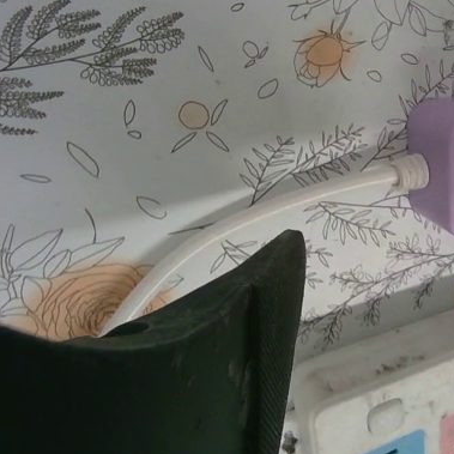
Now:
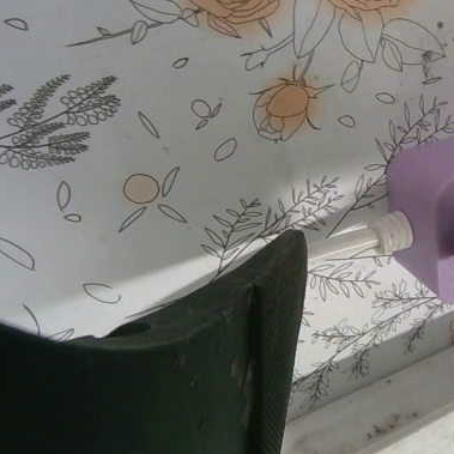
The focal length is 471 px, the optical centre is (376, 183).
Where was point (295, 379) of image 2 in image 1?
[311, 317]
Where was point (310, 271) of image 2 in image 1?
[332, 214]
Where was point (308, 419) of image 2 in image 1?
[321, 358]
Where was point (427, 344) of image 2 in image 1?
[434, 301]
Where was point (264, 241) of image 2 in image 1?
[293, 179]
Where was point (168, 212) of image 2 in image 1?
[214, 140]
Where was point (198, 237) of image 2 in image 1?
[237, 167]
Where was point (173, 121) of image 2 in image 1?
[226, 58]
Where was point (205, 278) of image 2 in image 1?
[240, 206]
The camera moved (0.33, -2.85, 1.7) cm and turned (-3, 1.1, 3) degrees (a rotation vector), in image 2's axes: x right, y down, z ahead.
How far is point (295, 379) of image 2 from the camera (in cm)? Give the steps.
In image 1: (311, 317)
Lens distortion: small
With the camera's turn undone = (311, 317) rotated by (3, -1.1, -3) degrees = (309, 294)
Shift in y = 294 - 379 = -85 px
Pixels from centre = 294 - 183 = 111 px
Depth = (focal length * move down - pixels from centre * move ahead) / shift = (471 * (-2.85) - 111 * 1.7) / (-85) = (-1342.35 - 188.7) / (-85) = -1531.05 / (-85) = 18.0 cm
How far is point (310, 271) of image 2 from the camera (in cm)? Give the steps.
In image 1: (332, 214)
Lens distortion: small
With the camera's turn undone = (332, 214) rotated by (3, -1.1, -3) degrees = (324, 192)
Shift in y = 192 - 271 = -79 px
Pixels from centre = 192 - 183 = 9 px
Depth = (focal length * move down - pixels from centre * move ahead) / shift = (471 * (-2.85) - 9 * 1.7) / (-79) = (-1342.35 - 15.3) / (-79) = -1357.65 / (-79) = 17.2 cm
